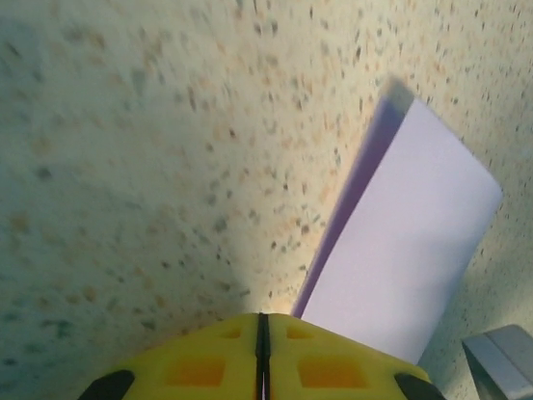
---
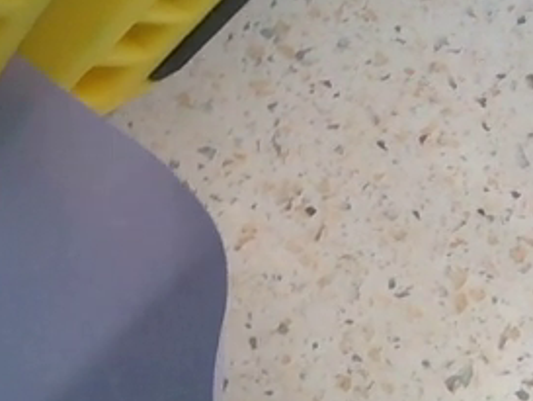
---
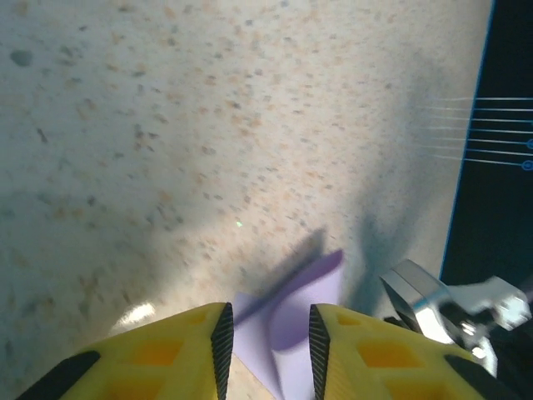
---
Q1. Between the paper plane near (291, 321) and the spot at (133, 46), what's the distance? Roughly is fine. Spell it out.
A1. twelve centimetres

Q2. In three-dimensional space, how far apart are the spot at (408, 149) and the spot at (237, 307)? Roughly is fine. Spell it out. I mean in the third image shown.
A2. twenty-two centimetres

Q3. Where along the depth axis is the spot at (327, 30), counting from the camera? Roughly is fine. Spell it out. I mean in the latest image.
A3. fourteen centimetres

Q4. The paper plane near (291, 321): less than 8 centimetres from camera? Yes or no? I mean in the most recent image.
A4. no

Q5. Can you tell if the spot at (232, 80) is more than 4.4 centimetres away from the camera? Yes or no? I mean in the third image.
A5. yes

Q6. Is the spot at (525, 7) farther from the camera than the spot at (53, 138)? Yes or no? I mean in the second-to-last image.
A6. yes

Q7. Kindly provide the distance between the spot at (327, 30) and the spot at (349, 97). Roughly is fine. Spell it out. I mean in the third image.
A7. four centimetres

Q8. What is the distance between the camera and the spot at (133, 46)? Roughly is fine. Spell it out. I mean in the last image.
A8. eight centimetres

